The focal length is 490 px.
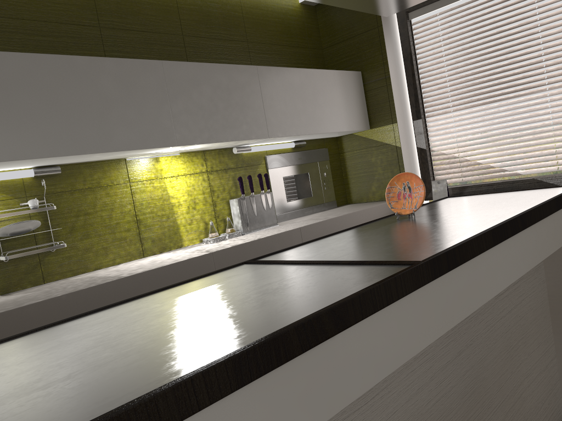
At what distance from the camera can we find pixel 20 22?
228 cm

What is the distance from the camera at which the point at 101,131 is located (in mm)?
2175

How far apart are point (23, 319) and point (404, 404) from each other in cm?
136

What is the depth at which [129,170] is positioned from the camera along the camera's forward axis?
2616mm

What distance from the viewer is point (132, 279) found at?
209cm

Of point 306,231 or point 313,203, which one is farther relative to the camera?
point 313,203

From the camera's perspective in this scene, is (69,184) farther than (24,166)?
Yes

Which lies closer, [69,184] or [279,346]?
[279,346]

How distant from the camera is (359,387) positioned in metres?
0.96

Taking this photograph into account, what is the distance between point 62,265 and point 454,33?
11.9m

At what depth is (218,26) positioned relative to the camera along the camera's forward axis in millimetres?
3116

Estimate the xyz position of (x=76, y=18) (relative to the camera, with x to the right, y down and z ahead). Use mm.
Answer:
(-1038, -974, 2471)

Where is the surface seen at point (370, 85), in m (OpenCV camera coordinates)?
(0.66, -0.92, 3.59)

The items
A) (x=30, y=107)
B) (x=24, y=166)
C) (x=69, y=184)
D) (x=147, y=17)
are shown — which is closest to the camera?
(x=30, y=107)

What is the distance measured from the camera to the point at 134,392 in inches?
26.6

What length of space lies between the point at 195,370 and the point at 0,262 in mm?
1823

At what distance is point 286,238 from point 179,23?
1.43 meters

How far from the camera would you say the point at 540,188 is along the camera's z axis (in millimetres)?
2301

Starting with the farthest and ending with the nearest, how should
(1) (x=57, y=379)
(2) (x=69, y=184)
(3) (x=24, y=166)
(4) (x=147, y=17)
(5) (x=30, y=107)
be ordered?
(4) (x=147, y=17) > (2) (x=69, y=184) > (3) (x=24, y=166) > (5) (x=30, y=107) > (1) (x=57, y=379)

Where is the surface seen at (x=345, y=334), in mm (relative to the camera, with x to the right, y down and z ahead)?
(125, 239, 941)

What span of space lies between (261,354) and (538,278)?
1.94 meters

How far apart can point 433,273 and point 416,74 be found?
2647mm

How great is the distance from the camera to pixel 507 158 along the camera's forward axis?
3.18m
